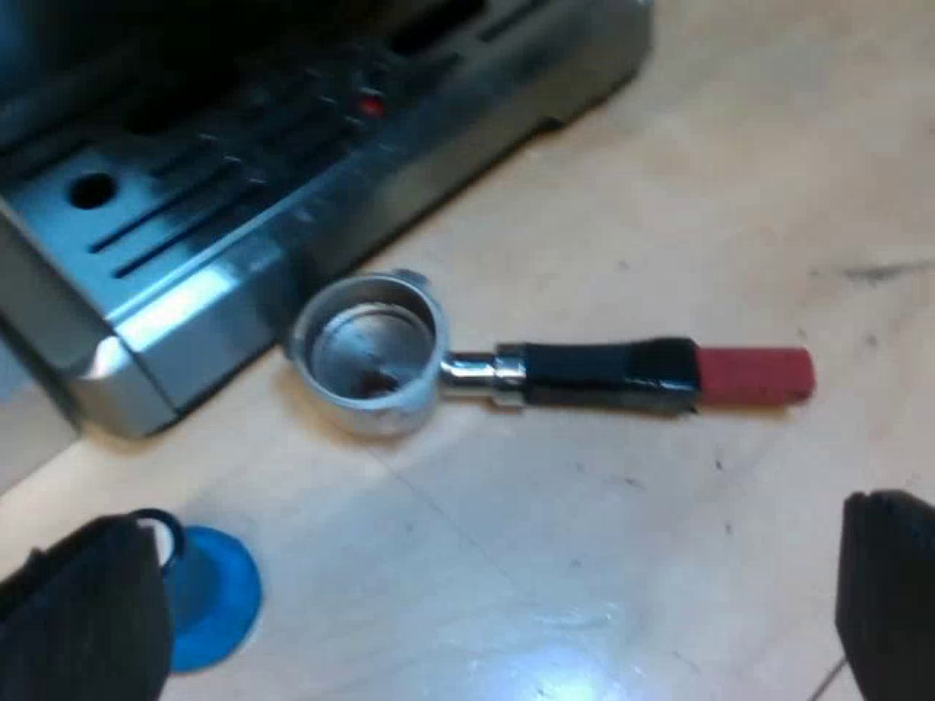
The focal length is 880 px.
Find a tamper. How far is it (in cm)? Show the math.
Position in the image: (219, 595)
Edge pixels: (191, 527), (224, 659)
Size in pixels = sqrt((224 - 191)**2 + (659 - 527)**2) = 136 px
Physical size ~ 4.7 cm
Distance = focal length * physical size / size in pixels = 880 * 4.7 / 136 = 30.4 cm
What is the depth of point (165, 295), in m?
0.32
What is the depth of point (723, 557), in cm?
34.2
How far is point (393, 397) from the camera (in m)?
0.33
